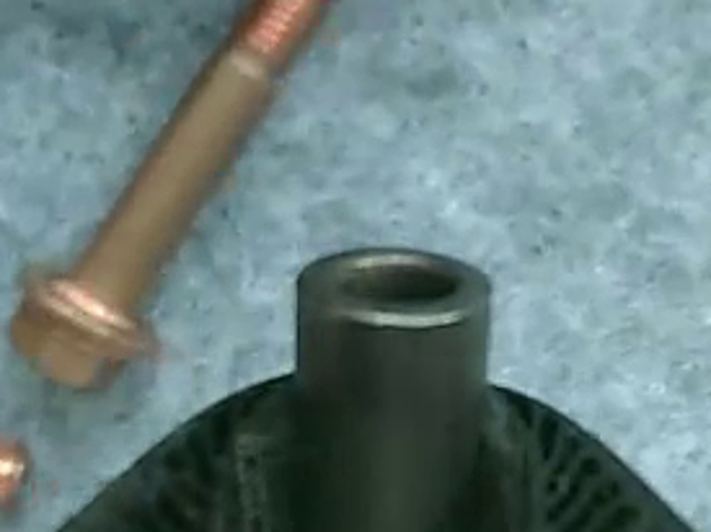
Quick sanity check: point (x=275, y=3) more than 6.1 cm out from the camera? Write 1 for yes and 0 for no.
1
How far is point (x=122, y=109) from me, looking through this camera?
Around 16.2 cm.
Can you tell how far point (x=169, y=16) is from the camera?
Depth: 16.0 cm.
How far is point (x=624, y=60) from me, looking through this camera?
About 15.6 cm from the camera.
